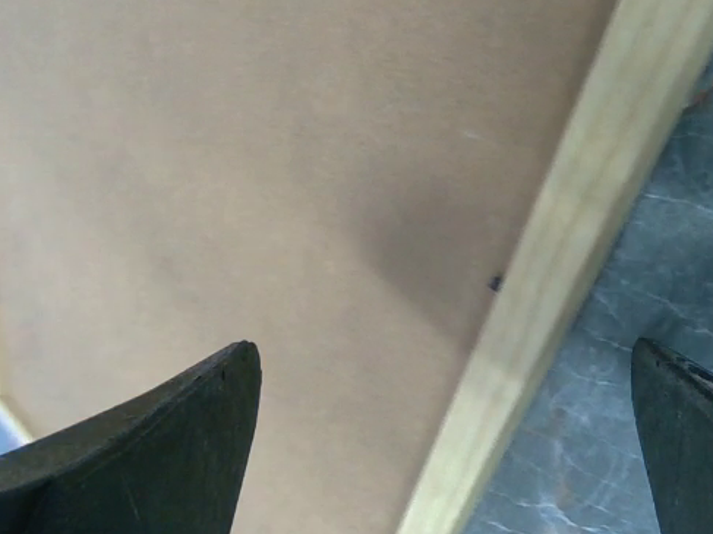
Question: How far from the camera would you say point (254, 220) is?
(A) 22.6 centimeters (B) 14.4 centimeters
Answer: A

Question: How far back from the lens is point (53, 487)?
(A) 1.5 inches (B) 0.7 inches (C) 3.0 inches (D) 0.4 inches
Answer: C

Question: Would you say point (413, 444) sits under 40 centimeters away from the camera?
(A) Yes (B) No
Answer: A

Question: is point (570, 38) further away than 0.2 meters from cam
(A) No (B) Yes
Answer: A

